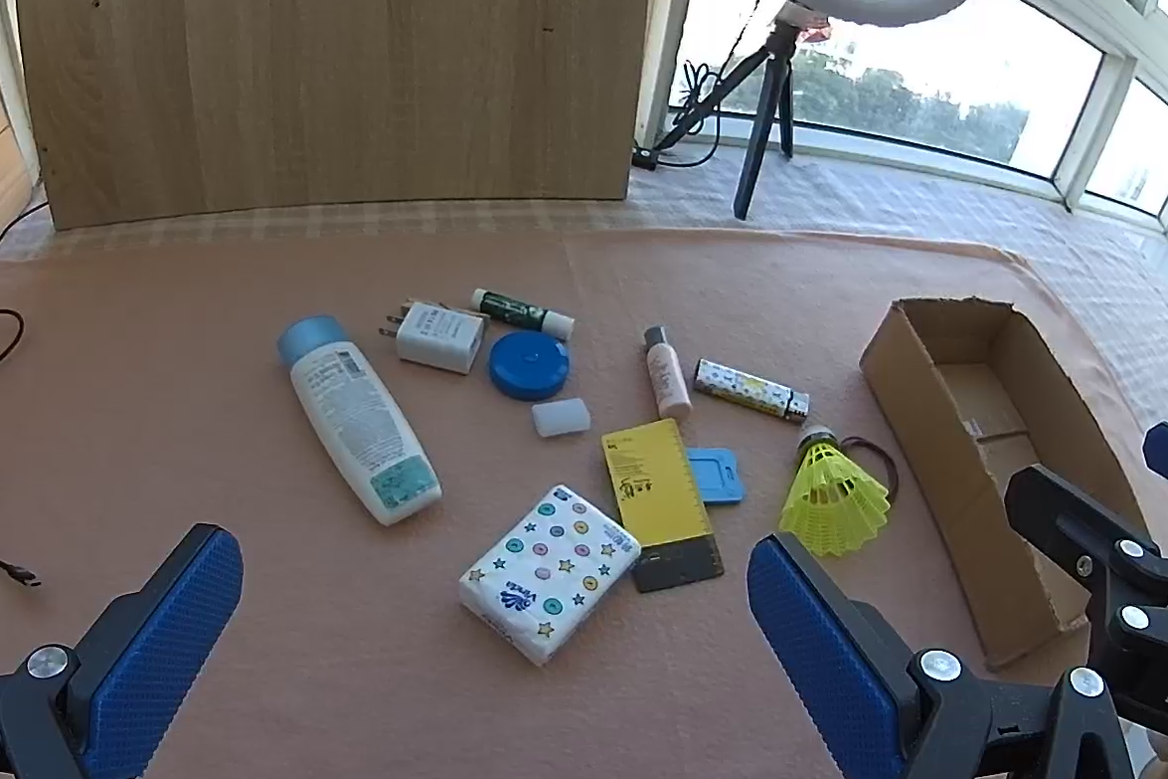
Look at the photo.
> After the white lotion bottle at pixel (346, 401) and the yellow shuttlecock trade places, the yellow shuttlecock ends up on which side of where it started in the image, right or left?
left
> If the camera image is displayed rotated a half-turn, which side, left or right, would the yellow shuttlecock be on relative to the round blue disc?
left
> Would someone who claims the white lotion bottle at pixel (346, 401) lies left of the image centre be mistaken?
no
